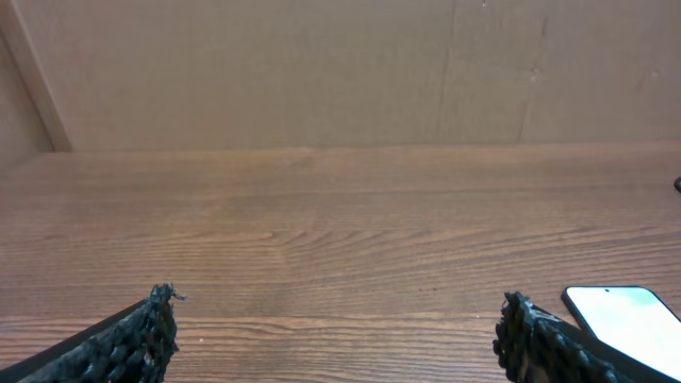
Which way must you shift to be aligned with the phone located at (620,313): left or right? right
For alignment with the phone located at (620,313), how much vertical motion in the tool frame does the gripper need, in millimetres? down 146 mm
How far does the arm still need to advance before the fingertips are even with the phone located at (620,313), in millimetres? 143 mm
